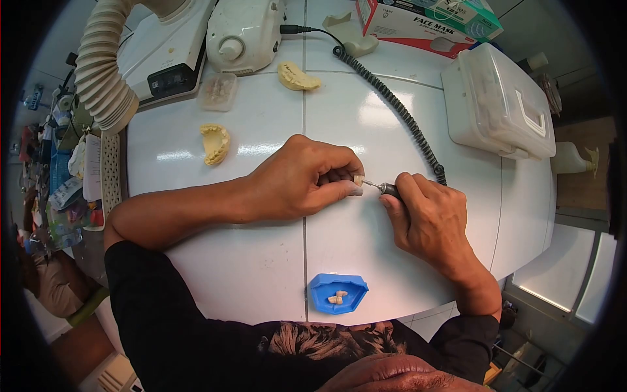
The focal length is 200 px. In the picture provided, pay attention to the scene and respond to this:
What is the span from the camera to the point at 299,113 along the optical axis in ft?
0.842

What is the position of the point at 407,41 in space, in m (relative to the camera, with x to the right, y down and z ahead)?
(0.158, -0.255, 0.247)

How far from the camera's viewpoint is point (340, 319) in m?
0.279

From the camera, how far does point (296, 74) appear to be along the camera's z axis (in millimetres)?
243

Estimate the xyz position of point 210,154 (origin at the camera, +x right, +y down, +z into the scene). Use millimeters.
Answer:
(-136, -46, 230)

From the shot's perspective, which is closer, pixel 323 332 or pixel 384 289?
pixel 323 332

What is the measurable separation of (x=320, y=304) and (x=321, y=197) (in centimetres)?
17.1

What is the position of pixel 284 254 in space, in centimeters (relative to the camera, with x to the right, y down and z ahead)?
(-4.3, 8.9, 26.5)

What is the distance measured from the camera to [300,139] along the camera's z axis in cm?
19.4

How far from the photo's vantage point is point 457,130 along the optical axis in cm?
24.8

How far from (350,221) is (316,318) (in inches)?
6.84

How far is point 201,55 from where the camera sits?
21.3 cm

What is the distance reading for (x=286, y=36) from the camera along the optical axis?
0.248 m

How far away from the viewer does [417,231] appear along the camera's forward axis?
0.208 meters

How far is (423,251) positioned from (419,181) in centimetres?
8.7

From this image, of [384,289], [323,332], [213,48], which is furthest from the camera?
[384,289]

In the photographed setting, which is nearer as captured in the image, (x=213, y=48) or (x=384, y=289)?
(x=213, y=48)

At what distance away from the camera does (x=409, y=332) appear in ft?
0.903

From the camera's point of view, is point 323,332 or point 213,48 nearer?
point 213,48

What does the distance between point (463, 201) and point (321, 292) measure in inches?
9.22

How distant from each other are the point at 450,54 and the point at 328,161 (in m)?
0.339

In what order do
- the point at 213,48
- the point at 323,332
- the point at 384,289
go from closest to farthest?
the point at 213,48
the point at 323,332
the point at 384,289

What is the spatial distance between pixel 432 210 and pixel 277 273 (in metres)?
0.220
